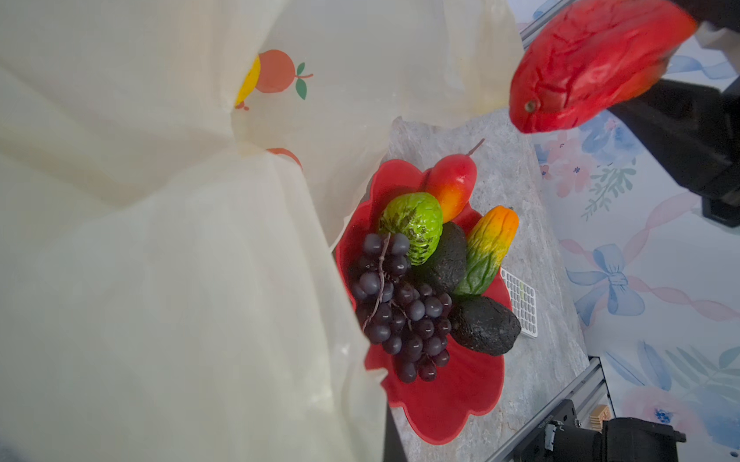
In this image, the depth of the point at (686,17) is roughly 0.122 meters.
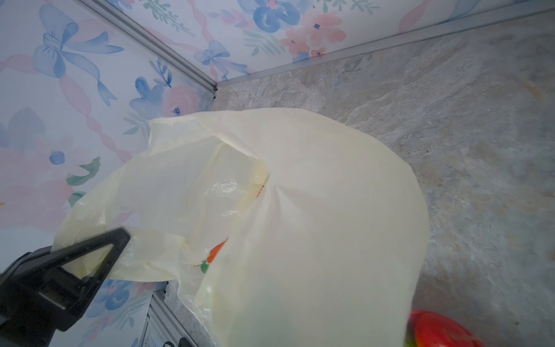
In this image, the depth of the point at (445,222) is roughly 0.271 meters.
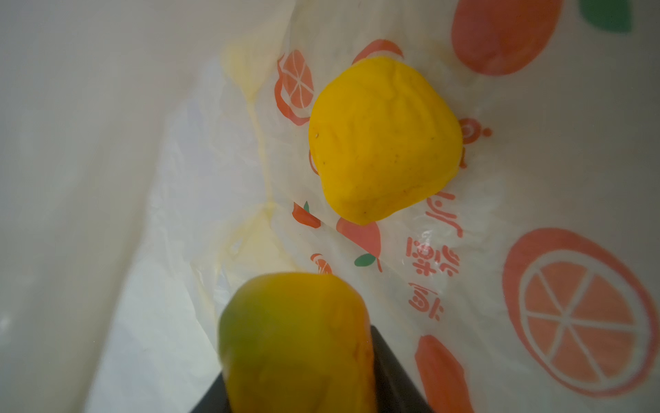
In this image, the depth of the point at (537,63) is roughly 0.092 meters.
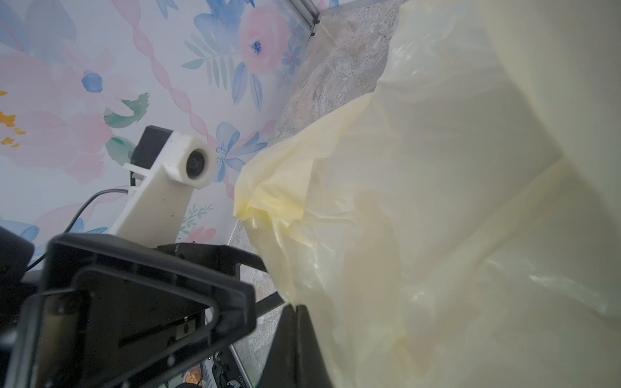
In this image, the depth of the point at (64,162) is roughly 0.377 meters.
